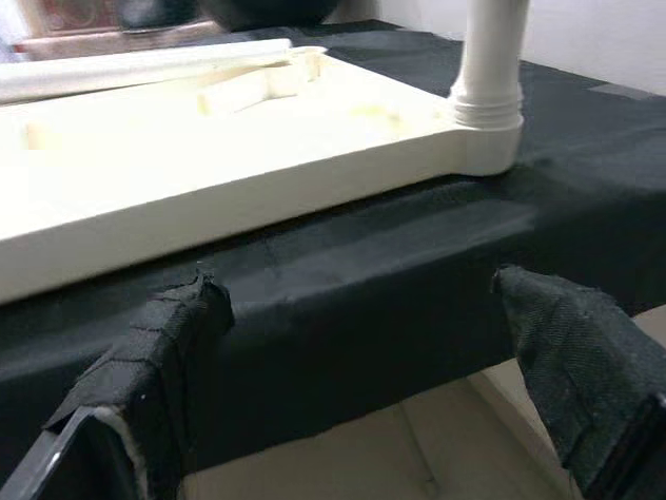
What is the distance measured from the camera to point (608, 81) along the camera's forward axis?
488mm

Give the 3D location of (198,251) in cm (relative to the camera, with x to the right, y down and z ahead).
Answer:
(-7.2, 0.1, 22.6)

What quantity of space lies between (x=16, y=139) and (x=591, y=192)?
1.425 ft

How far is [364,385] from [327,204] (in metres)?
0.10

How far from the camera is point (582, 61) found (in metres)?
0.51

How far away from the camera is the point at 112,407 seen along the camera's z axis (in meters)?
0.06

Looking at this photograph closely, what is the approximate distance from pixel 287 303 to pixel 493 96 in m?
0.17

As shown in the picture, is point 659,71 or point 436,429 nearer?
point 659,71

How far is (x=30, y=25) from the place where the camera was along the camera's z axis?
1.03 meters

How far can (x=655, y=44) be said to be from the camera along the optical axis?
0.44 m

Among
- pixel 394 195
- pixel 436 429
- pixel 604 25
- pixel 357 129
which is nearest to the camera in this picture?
pixel 394 195

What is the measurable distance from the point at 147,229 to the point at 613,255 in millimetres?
260

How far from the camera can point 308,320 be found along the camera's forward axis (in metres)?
0.18

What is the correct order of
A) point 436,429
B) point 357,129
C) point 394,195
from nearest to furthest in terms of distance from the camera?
point 394,195 → point 357,129 → point 436,429

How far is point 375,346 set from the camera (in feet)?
0.66

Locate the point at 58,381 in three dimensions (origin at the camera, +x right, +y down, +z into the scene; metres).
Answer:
(-0.109, 0.052, 0.168)

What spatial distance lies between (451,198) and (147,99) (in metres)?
0.30

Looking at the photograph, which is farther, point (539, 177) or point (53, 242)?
point (539, 177)

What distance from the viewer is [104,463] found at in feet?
0.20

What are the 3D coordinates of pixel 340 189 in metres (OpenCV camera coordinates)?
(0.004, -0.036, 0.250)

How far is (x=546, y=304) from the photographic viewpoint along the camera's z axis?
0.08m

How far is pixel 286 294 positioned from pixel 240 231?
0.186ft
